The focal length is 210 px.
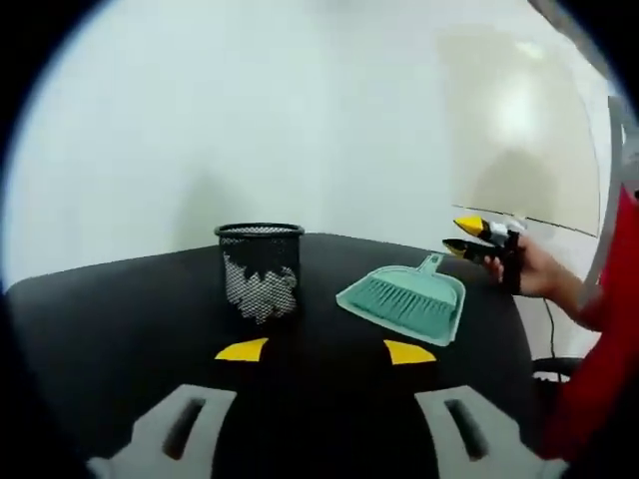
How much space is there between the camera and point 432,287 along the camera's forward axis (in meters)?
0.254

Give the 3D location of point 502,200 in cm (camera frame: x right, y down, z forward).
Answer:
(52.3, -13.6, 45.7)

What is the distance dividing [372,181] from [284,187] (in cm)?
32.4

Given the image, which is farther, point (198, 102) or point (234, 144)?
point (234, 144)

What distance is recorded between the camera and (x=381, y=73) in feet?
1.959

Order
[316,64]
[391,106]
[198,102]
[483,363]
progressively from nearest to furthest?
1. [483,363]
2. [198,102]
3. [391,106]
4. [316,64]

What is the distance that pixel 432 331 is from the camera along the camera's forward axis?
187 mm

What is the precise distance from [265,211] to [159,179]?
38.1cm

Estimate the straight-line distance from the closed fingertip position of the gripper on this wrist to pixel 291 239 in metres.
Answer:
0.094

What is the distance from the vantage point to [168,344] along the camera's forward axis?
13.8cm

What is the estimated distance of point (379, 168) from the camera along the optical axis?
69.8cm

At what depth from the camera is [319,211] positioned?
35.16 inches

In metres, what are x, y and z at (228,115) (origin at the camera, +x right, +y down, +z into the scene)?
(-0.304, -0.401, 0.506)

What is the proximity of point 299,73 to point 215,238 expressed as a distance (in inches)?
28.61

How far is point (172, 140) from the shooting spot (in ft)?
1.311

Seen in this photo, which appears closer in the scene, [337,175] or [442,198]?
[442,198]

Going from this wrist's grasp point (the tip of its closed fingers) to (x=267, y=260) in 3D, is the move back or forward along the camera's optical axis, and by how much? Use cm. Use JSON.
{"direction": "forward", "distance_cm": 5.8}

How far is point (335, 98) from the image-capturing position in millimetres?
744

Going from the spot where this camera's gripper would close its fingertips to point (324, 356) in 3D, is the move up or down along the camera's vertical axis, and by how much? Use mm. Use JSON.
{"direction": "down", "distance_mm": 35}

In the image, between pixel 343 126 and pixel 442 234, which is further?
pixel 343 126

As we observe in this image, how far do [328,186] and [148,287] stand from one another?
73.6cm

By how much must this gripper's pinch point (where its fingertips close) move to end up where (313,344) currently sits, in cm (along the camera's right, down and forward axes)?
(-1.0, 3.6, 4.6)

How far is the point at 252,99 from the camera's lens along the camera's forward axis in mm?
548

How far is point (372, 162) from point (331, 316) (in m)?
0.635

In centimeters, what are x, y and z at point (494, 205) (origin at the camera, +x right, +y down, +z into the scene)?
(50.1, -12.2, 47.7)

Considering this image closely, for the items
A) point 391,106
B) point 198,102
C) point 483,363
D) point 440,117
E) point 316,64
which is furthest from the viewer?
point 316,64

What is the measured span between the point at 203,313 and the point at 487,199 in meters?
0.720
